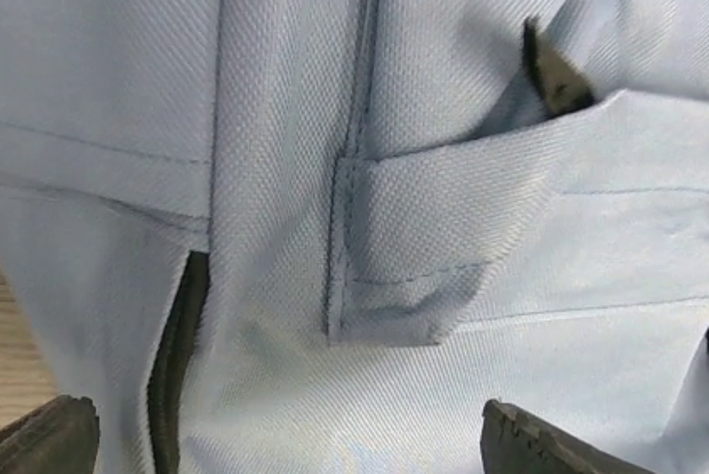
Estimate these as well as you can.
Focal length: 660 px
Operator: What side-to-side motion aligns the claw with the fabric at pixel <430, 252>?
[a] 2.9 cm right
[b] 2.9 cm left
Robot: a
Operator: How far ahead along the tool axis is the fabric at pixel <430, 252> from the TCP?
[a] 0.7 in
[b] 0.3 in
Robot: a
